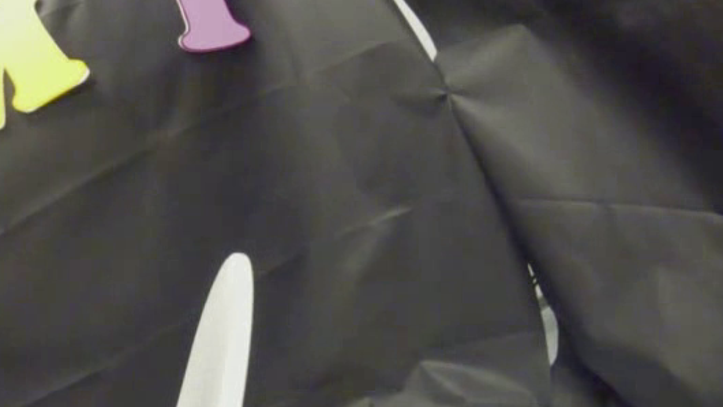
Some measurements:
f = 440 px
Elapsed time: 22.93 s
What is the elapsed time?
The elapsed time is 22.93 s.
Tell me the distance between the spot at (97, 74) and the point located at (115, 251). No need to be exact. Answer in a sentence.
The distance is about 0.43 meters.
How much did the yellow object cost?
Can't tell from the photo.
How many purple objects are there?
Just one.
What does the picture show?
A wrinkled black sheet with parts of some colourful flat shapes at the upper left and a pale, round-tipped finger-like piece at the bottom.
